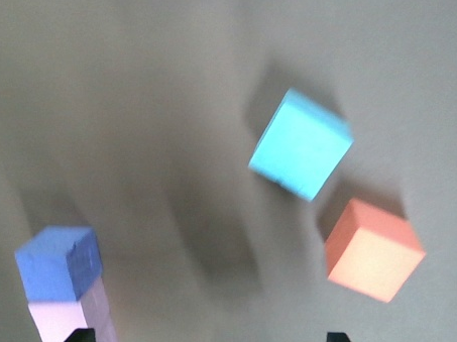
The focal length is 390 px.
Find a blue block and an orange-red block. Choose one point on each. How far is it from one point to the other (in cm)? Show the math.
Blue block: at (306, 139), depth ≈ 30.5 cm
Orange-red block: at (375, 250), depth ≈ 33.5 cm
Gap in the image plane ≈ 11.1 cm
Depth gap = 33.5 − 30.5 = 3.0 cm
Straight-line distance = √(gap in the image plane² + depth gap²) = √(11.1² + 3.0²) = 11.5 cm
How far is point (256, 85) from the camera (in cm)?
35.0
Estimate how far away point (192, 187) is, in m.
0.404
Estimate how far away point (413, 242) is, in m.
0.340
